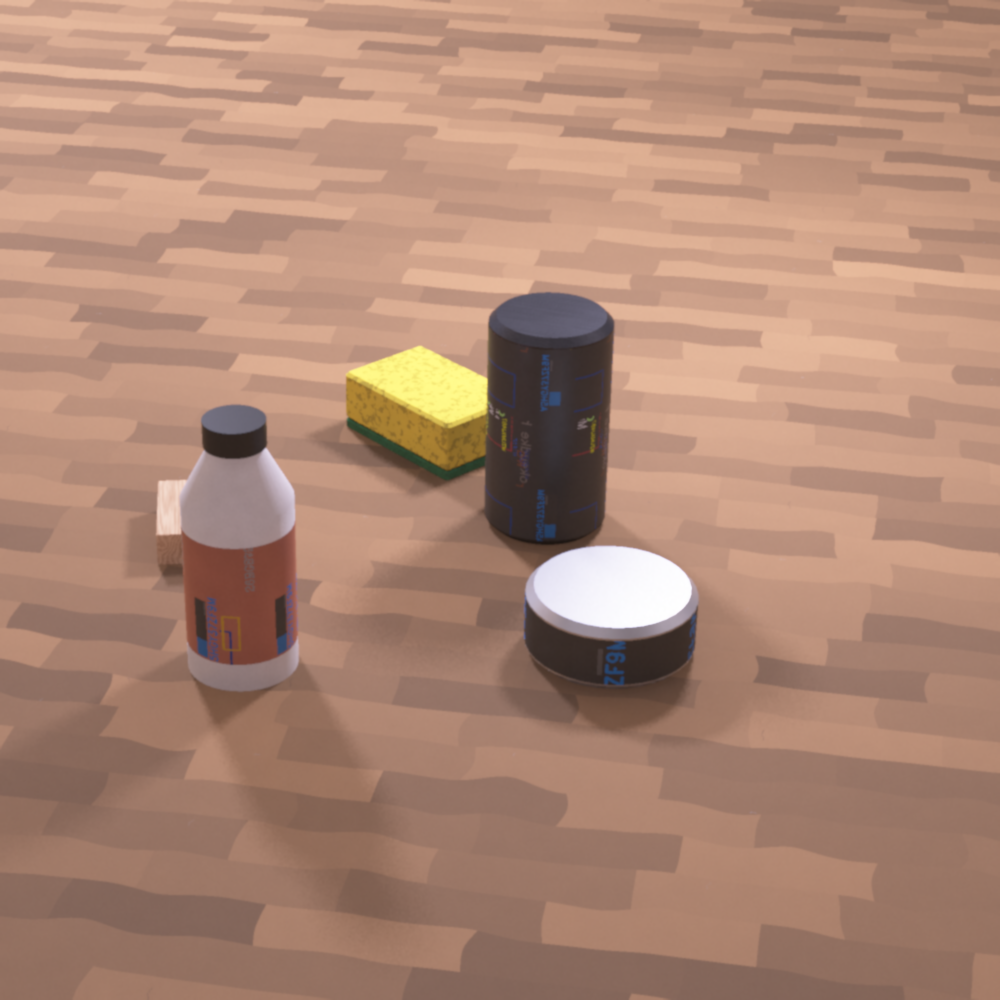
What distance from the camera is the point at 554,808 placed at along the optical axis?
99.7cm

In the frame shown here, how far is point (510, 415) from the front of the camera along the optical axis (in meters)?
1.168

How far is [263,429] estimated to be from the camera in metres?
1.030

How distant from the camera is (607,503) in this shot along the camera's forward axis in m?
1.244

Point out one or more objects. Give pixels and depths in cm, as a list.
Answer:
- sponge (421,410): 126.0 cm

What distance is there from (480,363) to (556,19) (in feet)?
2.409

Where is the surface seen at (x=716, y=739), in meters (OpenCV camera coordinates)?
(0.101, 0.112, 1.047)

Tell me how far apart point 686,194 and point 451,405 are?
462 millimetres

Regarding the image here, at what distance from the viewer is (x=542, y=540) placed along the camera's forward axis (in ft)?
3.925

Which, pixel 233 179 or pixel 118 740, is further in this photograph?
pixel 233 179

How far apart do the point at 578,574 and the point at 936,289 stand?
1.689ft

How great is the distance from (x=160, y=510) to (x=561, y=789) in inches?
11.87

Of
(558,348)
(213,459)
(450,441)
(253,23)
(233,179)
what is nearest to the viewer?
(213,459)

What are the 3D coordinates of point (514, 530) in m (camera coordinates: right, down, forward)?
(0.008, 0.016, 1.198)

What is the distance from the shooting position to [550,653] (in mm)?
1082

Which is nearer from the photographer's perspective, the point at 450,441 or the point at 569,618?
the point at 569,618

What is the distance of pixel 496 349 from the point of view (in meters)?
1.160

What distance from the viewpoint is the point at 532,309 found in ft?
3.851
